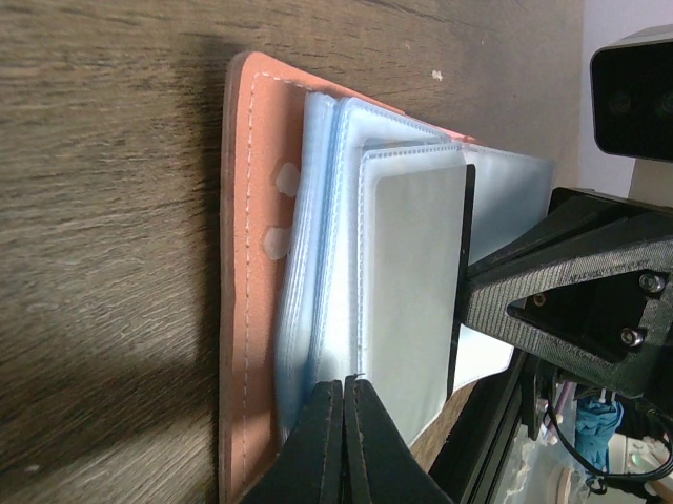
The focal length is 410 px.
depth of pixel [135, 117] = 6.3cm
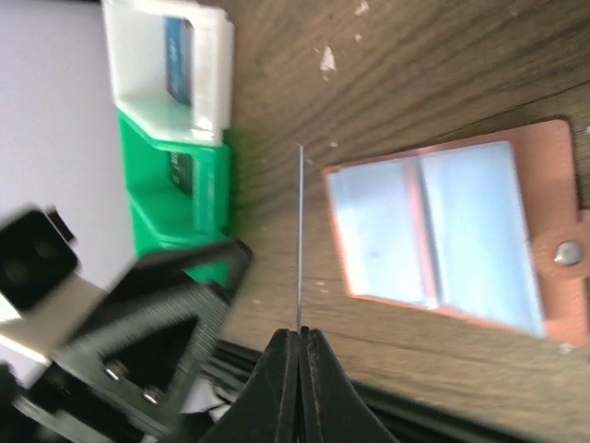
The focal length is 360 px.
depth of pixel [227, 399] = 58.2cm
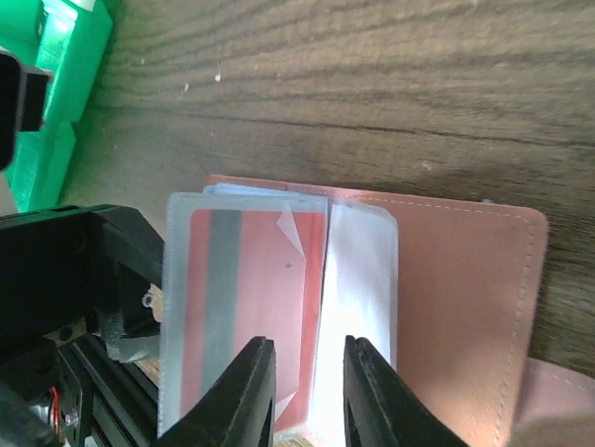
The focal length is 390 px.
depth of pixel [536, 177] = 10.4cm
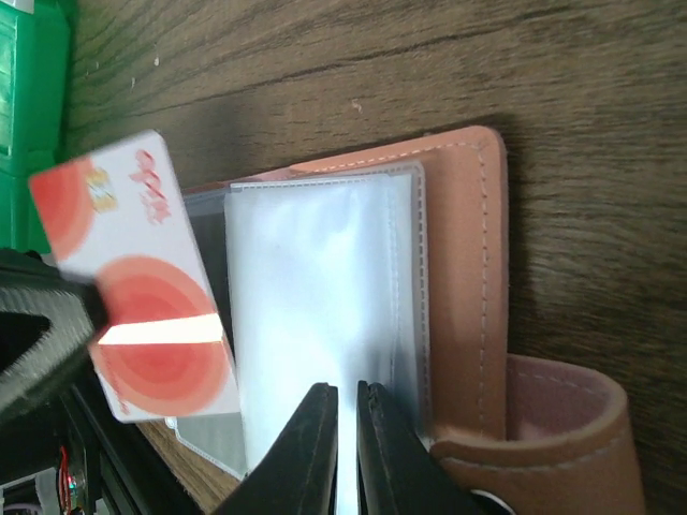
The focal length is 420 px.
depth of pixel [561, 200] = 6.8cm
